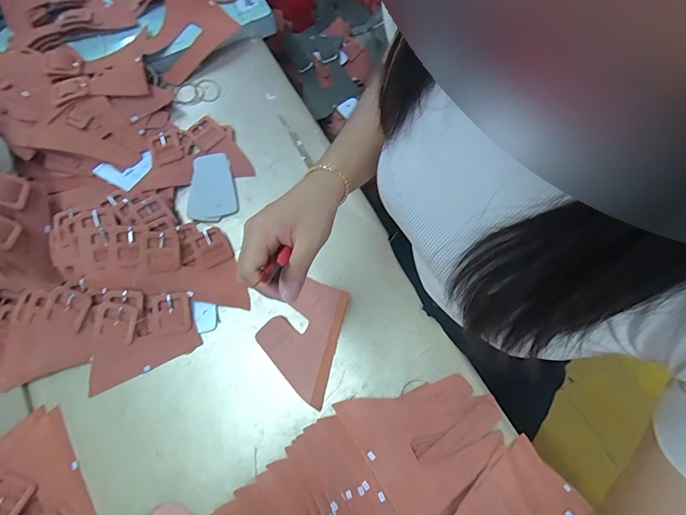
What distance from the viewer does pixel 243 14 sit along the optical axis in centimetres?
65.4

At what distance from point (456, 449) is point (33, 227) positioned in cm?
61.3

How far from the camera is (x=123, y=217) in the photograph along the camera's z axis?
51.3 centimetres

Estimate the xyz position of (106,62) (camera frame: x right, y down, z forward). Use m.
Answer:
(-0.379, -0.312, 0.608)

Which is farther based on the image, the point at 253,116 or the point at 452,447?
the point at 253,116

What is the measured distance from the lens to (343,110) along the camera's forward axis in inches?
34.45

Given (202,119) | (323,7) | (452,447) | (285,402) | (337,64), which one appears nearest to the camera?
(452,447)

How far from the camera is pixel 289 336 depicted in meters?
0.50

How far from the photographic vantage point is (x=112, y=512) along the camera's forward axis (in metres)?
0.45

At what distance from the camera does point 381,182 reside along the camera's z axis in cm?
34.7

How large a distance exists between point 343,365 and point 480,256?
11.25 inches

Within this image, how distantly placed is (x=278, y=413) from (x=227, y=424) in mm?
65

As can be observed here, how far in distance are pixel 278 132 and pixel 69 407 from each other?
48.2 cm

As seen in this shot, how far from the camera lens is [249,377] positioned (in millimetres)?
496

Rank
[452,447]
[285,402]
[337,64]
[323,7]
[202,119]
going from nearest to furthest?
[452,447] < [285,402] < [202,119] < [337,64] < [323,7]

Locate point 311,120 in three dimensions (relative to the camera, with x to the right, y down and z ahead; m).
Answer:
(-0.051, -0.220, 0.610)

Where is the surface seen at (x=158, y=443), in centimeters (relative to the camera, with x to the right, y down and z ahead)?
(-23.0, 23.2, 47.2)

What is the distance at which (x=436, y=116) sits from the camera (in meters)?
0.26

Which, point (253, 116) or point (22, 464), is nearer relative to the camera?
point (22, 464)

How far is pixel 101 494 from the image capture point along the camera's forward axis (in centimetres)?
45.8

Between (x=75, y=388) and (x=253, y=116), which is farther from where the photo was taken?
(x=253, y=116)

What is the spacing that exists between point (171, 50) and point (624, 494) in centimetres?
80.5

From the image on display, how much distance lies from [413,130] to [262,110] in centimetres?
41.8
